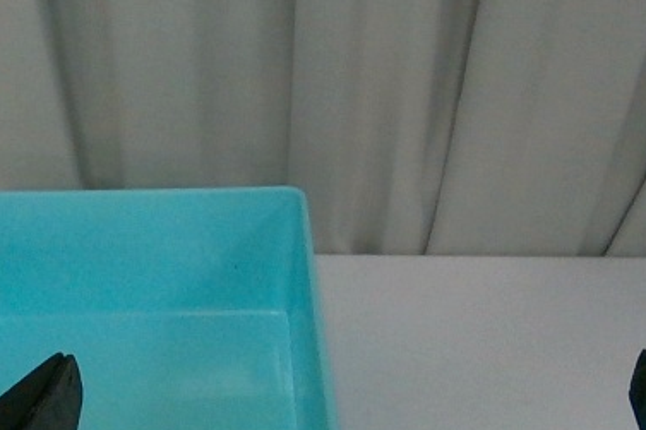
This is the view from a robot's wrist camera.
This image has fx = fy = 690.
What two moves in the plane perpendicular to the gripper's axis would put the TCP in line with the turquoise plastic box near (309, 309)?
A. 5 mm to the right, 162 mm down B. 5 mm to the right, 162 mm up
A.
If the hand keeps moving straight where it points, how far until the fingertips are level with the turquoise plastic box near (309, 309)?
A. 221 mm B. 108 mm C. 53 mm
A.
